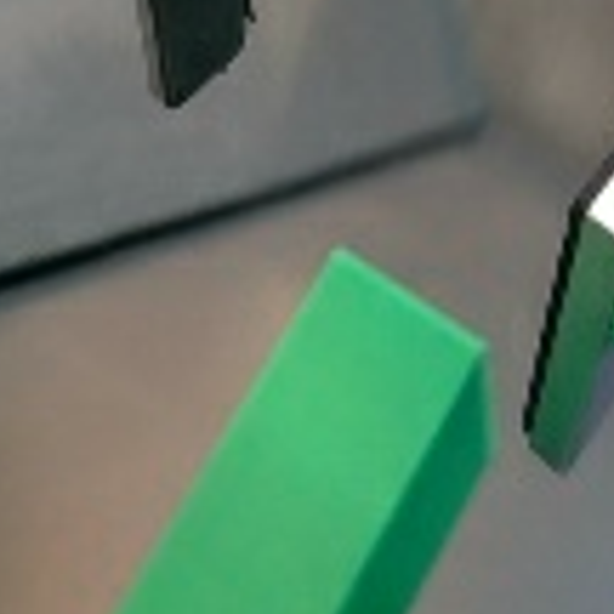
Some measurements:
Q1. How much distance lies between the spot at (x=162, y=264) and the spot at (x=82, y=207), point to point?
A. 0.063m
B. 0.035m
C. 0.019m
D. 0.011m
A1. B.

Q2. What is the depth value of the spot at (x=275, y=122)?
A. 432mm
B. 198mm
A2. A.

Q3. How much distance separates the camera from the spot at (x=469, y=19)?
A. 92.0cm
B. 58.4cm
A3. B.

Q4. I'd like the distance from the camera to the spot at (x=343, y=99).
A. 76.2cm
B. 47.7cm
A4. B.

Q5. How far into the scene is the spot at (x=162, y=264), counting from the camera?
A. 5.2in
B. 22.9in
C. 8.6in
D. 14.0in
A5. D.

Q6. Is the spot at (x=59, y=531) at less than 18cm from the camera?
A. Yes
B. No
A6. B.

